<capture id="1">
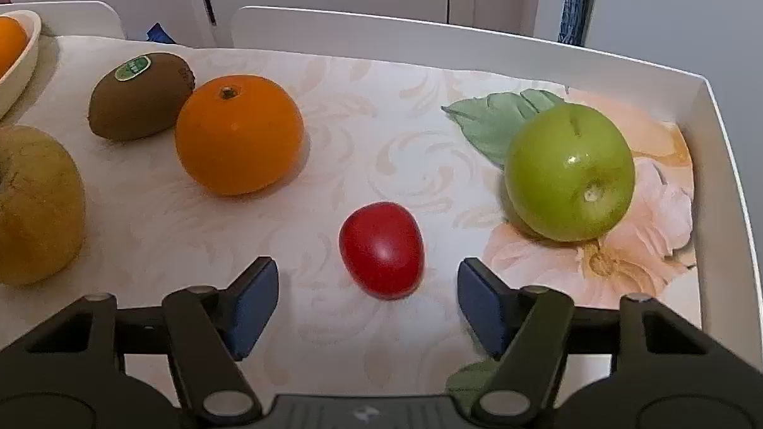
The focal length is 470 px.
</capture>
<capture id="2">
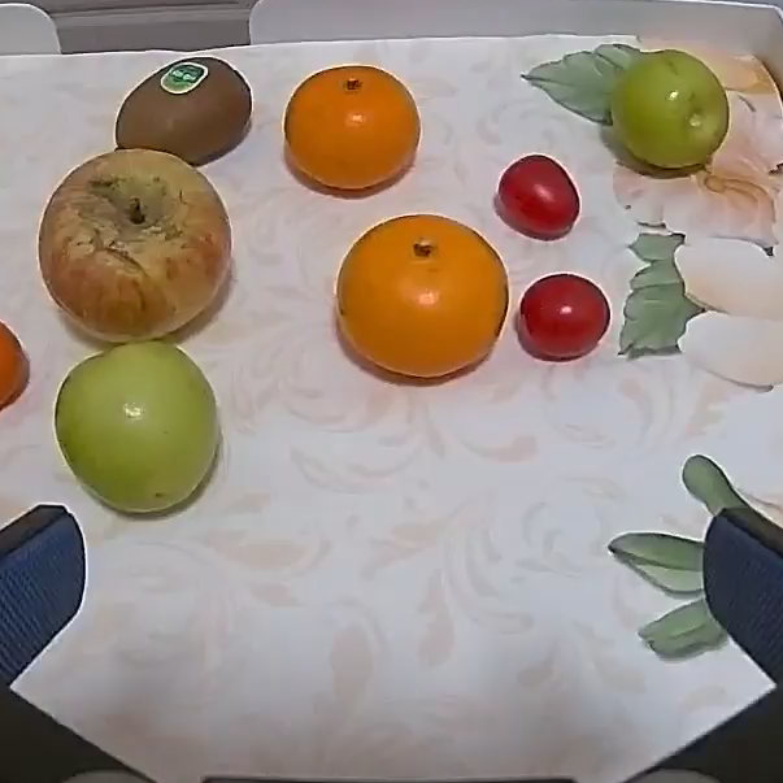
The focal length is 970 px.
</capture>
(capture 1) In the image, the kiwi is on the left.
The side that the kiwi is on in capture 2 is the left.
